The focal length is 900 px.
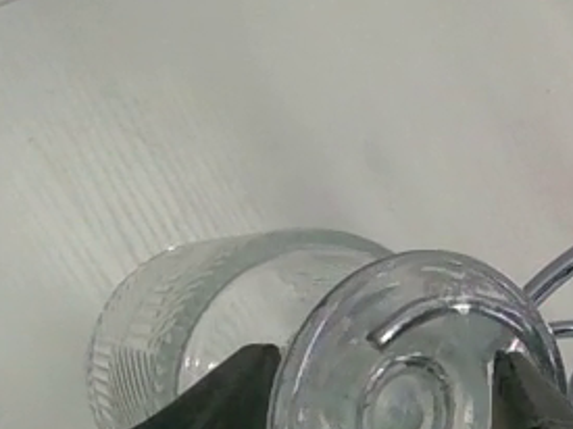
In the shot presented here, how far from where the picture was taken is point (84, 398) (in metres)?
0.380

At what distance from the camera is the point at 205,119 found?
412 millimetres

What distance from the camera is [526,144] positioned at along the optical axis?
455 mm

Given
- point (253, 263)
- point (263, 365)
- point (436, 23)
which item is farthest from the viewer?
point (436, 23)

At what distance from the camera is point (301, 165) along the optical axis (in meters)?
0.421

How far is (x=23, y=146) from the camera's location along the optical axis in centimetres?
39.0

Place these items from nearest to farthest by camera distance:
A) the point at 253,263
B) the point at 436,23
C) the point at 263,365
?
the point at 263,365
the point at 253,263
the point at 436,23

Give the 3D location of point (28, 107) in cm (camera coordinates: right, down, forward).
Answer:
(-10.4, -4.4, 39.3)

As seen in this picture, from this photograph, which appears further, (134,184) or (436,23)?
(436,23)

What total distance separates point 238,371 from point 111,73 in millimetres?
296

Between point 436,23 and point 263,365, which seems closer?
point 263,365

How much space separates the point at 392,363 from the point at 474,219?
311 millimetres

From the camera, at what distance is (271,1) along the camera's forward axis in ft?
1.409

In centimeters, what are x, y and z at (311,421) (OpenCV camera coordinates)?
(0.4, 3.1, 13.6)

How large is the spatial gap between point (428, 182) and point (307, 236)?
71 millimetres

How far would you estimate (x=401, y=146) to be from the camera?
436 millimetres

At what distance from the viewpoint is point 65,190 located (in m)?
0.391

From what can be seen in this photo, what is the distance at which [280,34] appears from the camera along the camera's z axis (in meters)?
0.428

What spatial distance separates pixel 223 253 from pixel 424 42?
14.9cm

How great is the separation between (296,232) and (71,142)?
0.102 meters

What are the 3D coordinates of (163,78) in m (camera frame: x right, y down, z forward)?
(-0.052, -0.059, 0.410)

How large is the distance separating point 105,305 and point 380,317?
0.263m

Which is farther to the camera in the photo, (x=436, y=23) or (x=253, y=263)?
(x=436, y=23)
